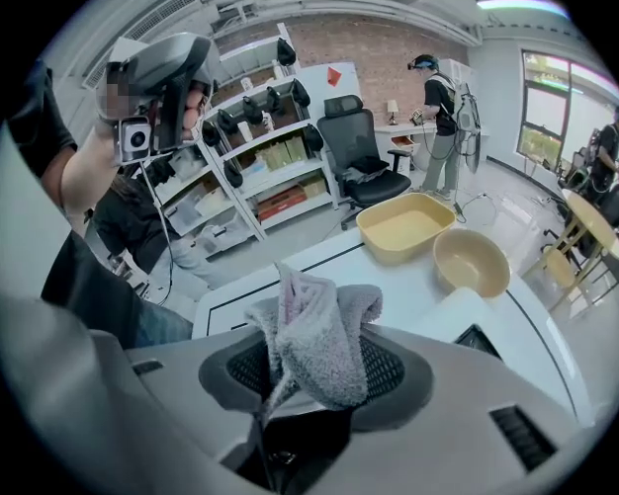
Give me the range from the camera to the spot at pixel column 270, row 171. 163cm
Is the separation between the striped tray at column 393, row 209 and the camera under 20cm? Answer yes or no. Striped tray not visible
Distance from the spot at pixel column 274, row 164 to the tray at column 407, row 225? 172cm
